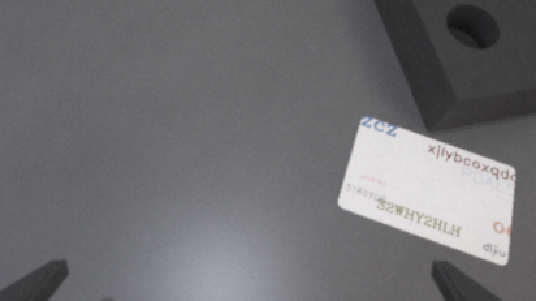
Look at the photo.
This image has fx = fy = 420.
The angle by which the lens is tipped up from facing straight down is 24 degrees.
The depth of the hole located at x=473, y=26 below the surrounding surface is 1.9 cm.
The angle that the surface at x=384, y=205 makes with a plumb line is 90 degrees.
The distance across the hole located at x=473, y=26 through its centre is 2.9 cm.
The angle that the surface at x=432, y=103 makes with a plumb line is 0 degrees.
